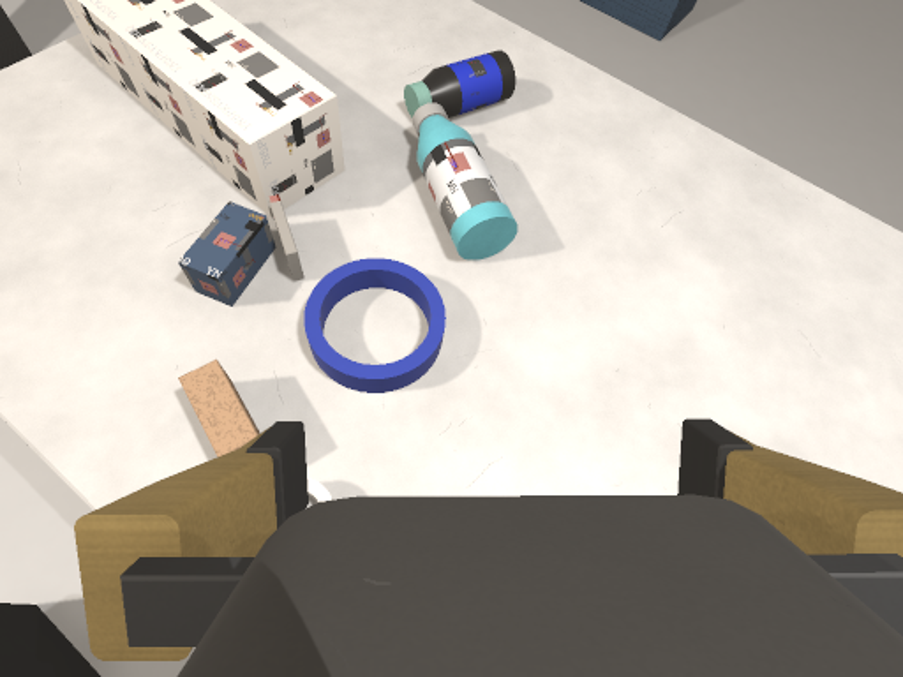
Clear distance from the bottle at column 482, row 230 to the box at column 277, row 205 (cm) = 11.4
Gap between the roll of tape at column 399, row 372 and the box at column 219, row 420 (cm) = 5.4
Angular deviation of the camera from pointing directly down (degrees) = 29
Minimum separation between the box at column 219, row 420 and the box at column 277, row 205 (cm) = 8.8
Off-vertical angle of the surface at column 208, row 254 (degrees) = 90
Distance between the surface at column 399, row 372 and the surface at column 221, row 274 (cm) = 13.7
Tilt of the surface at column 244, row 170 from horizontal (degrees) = 90
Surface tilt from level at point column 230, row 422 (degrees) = 0
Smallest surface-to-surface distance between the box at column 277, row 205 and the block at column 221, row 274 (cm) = 0.5
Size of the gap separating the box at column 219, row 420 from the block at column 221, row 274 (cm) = 6.0
